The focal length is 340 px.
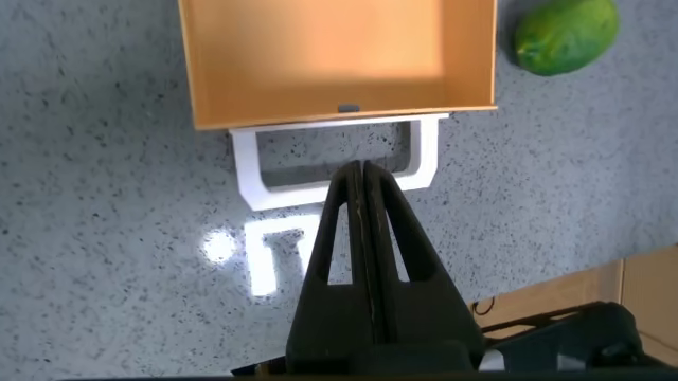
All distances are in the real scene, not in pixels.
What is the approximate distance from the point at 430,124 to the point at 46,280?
28.3 centimetres

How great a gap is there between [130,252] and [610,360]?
539mm

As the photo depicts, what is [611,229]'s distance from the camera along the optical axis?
0.380 meters

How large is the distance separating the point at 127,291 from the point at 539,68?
1.172 feet

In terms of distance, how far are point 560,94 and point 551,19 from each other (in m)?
0.097

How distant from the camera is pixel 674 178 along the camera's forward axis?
397mm

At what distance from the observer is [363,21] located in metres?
0.255

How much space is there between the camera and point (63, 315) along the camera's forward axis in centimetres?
22.9

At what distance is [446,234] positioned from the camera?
12.32 inches

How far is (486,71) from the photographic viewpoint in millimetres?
232

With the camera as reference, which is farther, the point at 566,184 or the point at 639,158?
the point at 639,158

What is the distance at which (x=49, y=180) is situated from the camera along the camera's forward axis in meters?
0.214

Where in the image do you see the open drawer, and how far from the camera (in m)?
[328,64], 0.253 m

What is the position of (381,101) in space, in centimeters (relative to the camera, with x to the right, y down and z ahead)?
(3.9, -6.9, 26.9)

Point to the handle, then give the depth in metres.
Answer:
(254, 185), 0.221 metres

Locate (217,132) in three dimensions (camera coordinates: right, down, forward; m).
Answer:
(-0.080, -0.039, 0.240)

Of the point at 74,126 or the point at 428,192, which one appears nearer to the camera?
the point at 74,126

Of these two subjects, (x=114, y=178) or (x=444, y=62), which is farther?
(x=444, y=62)

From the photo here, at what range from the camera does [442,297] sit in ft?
0.250
